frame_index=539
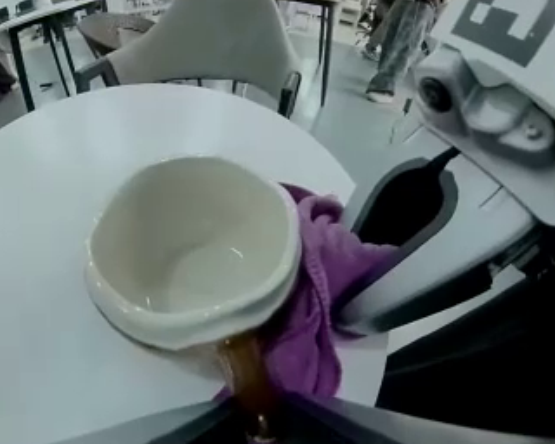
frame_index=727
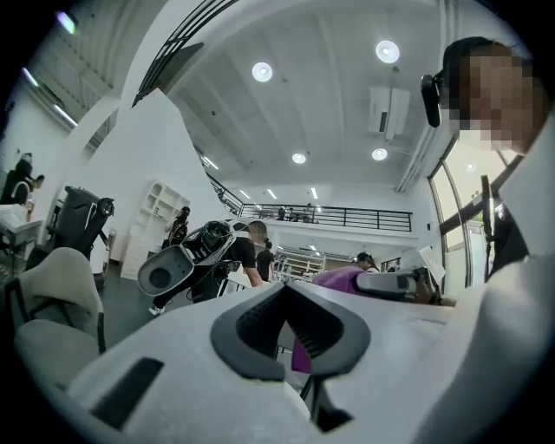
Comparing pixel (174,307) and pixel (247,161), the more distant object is pixel (247,161).
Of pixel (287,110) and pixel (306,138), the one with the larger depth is pixel (306,138).
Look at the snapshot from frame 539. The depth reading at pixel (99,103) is 30 cm.
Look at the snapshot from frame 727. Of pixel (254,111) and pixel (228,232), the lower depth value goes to pixel (228,232).
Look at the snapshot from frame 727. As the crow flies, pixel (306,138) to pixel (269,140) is 155 cm.
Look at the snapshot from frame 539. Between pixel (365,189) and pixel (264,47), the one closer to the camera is pixel (365,189).
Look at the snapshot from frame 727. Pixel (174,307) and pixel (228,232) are 163 cm apart.
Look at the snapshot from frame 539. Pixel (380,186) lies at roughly 16 cm from the camera.
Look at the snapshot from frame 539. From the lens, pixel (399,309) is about 11 cm away.
